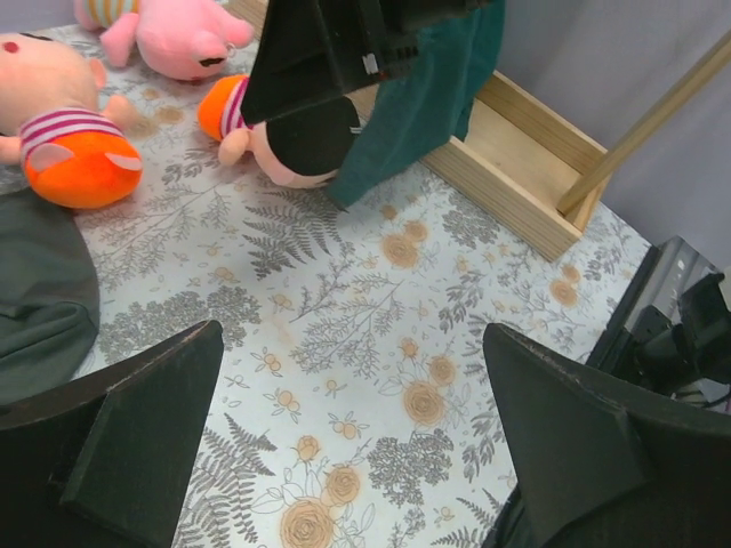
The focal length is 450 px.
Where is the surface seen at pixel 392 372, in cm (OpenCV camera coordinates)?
(3.4, 8.8, 41.9)

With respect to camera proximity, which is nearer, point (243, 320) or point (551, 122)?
point (243, 320)

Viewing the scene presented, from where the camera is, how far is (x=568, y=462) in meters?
0.09

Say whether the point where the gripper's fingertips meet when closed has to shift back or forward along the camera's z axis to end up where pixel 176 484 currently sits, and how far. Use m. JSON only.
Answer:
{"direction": "back", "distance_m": 0.036}

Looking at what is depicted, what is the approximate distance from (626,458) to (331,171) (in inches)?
15.90

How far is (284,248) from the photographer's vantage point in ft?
1.50

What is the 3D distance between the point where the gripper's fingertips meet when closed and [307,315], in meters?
0.28

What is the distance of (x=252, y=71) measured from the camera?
0.26 meters

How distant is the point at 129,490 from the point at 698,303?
20.75 inches

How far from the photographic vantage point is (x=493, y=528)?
37.2cm

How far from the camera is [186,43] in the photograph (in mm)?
471

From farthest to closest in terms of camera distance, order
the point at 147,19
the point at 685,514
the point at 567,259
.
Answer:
the point at 567,259 > the point at 147,19 > the point at 685,514

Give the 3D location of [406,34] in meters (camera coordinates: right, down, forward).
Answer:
(0.028, -0.138, 0.252)

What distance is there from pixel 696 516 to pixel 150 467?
101mm

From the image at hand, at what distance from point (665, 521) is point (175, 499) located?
105 mm

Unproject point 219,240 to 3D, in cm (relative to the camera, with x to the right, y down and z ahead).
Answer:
(-13.3, -3.7, 43.6)

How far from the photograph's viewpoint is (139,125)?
18.91 inches

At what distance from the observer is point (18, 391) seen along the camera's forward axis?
30.2cm

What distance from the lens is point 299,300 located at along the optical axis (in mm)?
429

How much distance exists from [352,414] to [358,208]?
23.9cm

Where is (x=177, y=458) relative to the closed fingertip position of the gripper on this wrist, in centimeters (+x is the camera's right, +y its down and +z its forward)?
(-4.4, 2.8, -3.6)

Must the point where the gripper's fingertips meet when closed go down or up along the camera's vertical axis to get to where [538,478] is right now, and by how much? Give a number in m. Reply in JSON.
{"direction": "down", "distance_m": 0.031}

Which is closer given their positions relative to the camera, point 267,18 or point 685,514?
point 685,514

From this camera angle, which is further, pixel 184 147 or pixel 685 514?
pixel 184 147

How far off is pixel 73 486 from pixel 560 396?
0.09 m

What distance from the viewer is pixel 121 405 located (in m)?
0.09

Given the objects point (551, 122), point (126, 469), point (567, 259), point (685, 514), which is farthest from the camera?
point (551, 122)
